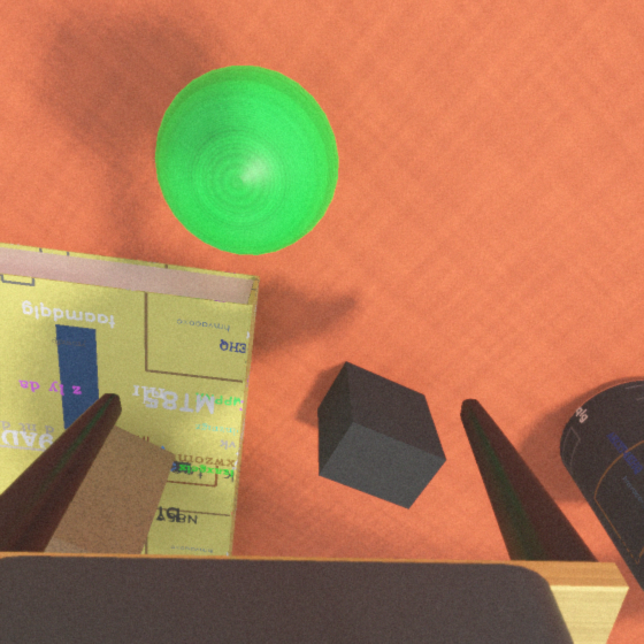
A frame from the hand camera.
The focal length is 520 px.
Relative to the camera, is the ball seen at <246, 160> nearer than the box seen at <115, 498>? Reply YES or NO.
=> YES
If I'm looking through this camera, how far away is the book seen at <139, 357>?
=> 22.9cm
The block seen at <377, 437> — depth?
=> 22.8cm
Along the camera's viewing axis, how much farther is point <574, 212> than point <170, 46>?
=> 3.2cm
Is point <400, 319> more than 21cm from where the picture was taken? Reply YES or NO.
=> YES
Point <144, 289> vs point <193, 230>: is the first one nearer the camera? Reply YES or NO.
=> NO
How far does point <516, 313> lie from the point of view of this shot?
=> 26.1cm
